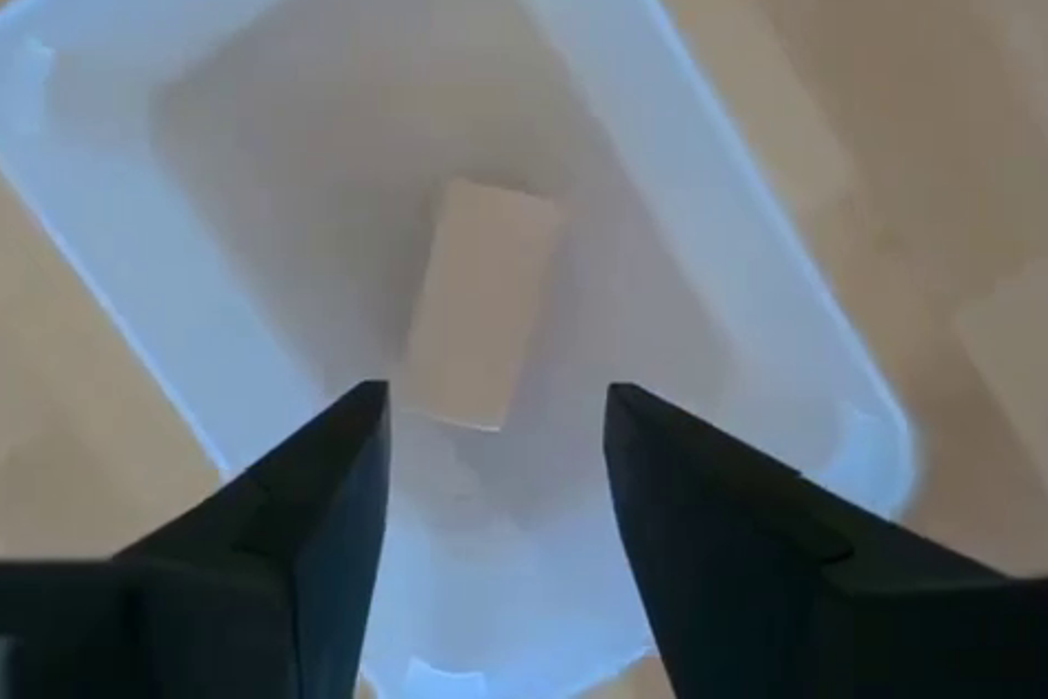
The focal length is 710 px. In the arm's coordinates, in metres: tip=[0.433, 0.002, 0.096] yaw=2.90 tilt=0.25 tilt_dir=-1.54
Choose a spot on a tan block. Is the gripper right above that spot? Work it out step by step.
Tan block: pixel (479, 303)
Spot straight below the gripper: (496, 334)
Gap right in the picture ≈ -0.004 m
Gap up in the picture ≈ 0.008 m
Picture right, in the arm's axes = (cos(yaw), sin(yaw)) = (cos(2.90), sin(2.90)) = (-0.971, 0.239)
Picture up, in the arm's axes = (-sin(yaw), cos(yaw)) = (-0.239, -0.971)
Move = gap right × picture right + gap up × picture up = -0.004 × (-0.971, 0.239) + 0.008 × (-0.239, -0.971) = (0.002, -0.009) m
Goal = tip + move = (0.433, 0.002) + (0.002, -0.009) = (0.435, -0.007) m
Distance to move = √(0.002² + (-0.009)²) = 0.009 m
Lined up (within 0.02 m)? 0.009 < 0.02, so yes
